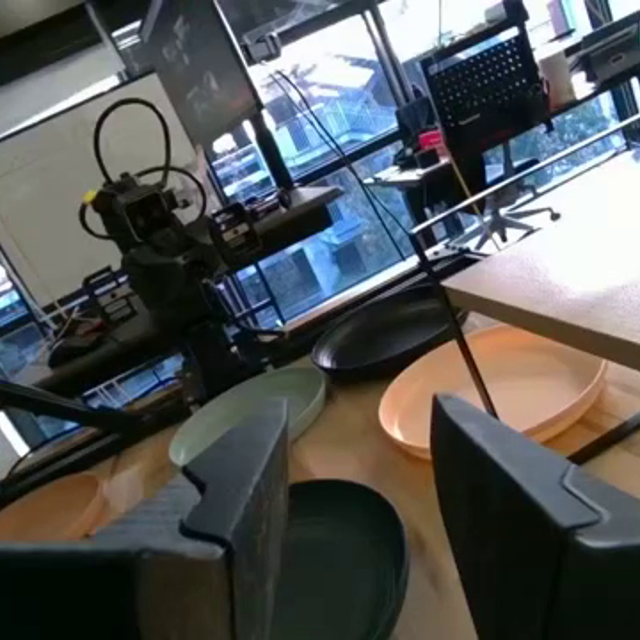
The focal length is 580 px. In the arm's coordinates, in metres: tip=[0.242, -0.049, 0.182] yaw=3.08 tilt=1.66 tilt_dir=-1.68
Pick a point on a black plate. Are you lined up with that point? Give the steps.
Black plate: at (344, 569)
Going straight down, the gripper lands at: (461, 635)
Error right in the image ≈ -0.069 m
Error up in the image ≈ 0.207 m
Image right, in the arm's axes = (cos(yaw), sin(yaw)) = (cos(3.08), sin(3.08)) = (-0.998, 0.062)
Image up, in the arm's axes = (-sin(yaw), cos(yaw)) = (-0.062, -0.998)
Move = error right × image right + error up × image up = -0.069 × (-0.998, 0.062) + 0.207 × (-0.062, -0.998) = (0.056, -0.211) m
Target = tip + move = (0.242, -0.049) + (0.056, -0.211) = (0.298, -0.260) m
Length of the move = √(0.056² + (-0.211)²) = 0.218 m
Lined up (within 0.02 m)? 0.218 ≥ 0.02, so no
